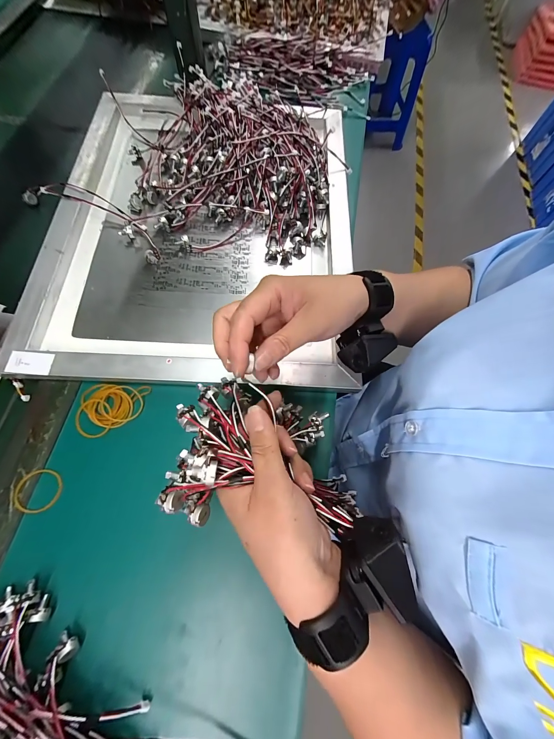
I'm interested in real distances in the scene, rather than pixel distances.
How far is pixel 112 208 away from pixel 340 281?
366 mm

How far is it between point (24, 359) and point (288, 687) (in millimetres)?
427

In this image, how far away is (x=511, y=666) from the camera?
12.9 cm

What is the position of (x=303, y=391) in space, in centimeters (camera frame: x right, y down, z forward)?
(3.2, 2.8, 34.3)

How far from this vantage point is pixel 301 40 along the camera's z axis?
0.529 meters

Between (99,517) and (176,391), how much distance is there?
14.7 cm

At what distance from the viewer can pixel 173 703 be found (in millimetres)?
246

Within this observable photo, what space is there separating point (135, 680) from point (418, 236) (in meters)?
1.765

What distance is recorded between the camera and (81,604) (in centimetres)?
26.3

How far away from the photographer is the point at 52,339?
0.343 m

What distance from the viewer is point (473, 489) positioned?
16.0 centimetres

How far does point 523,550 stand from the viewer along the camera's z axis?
0.133 meters

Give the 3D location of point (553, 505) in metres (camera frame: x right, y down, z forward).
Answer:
(0.135, 0.066, 0.136)

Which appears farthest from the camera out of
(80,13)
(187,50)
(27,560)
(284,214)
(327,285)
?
(80,13)

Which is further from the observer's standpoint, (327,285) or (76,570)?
(76,570)

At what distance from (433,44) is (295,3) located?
48.94 inches

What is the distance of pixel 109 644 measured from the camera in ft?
0.834

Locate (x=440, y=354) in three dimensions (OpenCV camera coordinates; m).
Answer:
(0.122, -0.011, 0.208)

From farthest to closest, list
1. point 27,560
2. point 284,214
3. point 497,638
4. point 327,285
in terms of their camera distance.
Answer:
1. point 284,214
2. point 27,560
3. point 327,285
4. point 497,638

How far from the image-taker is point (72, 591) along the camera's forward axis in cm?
26.5

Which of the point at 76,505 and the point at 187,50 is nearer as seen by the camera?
the point at 76,505

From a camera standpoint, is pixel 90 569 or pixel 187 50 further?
pixel 187 50

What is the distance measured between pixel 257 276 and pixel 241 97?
0.314 m
